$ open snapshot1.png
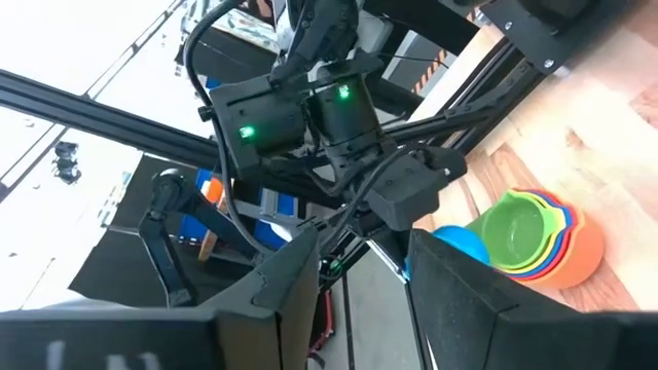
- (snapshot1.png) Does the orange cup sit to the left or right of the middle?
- right
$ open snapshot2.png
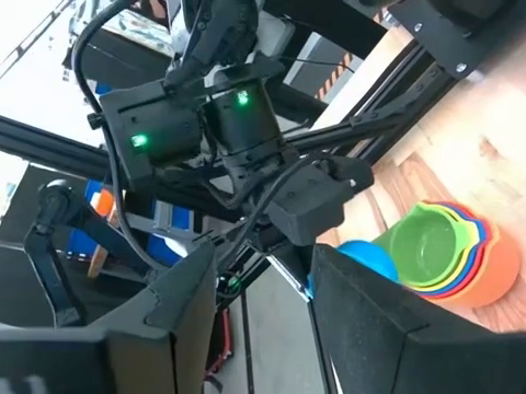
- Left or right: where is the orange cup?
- right
